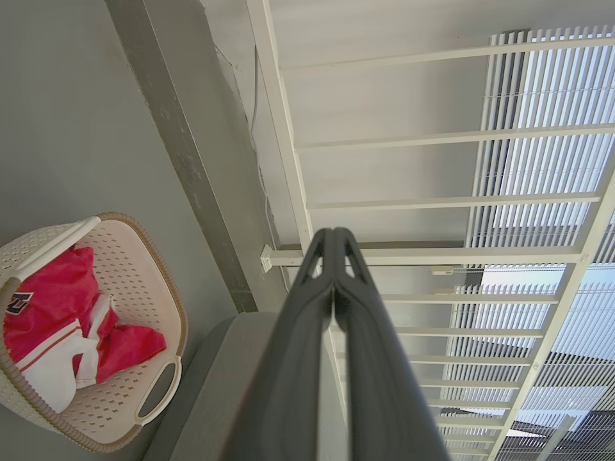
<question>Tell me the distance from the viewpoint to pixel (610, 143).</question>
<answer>approximately 722 mm</answer>
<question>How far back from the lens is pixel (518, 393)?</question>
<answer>approximately 1202 mm</answer>
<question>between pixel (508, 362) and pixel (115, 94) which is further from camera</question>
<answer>pixel (508, 362)</answer>
